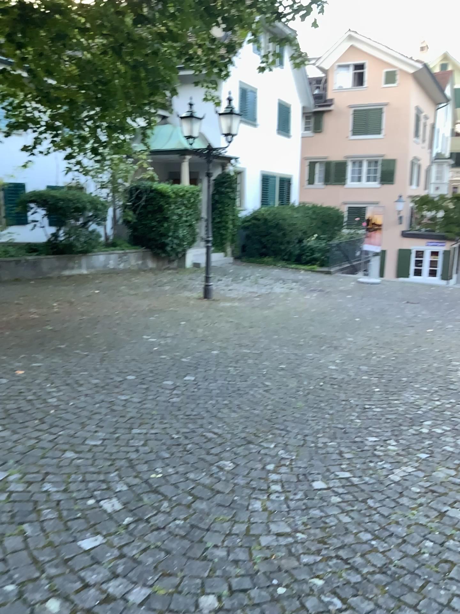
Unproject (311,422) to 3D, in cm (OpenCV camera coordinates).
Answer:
(62, 91, 384)

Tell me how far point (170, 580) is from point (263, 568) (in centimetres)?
38

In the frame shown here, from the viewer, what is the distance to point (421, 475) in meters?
3.01

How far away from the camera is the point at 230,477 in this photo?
2867 millimetres

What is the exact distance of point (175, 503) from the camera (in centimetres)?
255

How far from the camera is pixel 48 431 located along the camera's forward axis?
3.33 metres

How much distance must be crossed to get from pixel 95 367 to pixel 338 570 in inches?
130

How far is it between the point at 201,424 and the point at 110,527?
1.40 meters

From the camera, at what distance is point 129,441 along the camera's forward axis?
3.26 meters

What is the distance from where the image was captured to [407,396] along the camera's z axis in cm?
457

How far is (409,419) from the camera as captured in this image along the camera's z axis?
3.96 m

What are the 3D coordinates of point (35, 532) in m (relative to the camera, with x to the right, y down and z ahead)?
(-0.84, 1.01, 2.24)

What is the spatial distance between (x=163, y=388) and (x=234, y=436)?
114 centimetres

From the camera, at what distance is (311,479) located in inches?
113

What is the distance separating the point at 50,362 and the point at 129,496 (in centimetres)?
263

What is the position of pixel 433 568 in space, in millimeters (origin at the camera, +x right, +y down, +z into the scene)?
(855, 1119, 2143)

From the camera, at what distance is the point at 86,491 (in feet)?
8.54
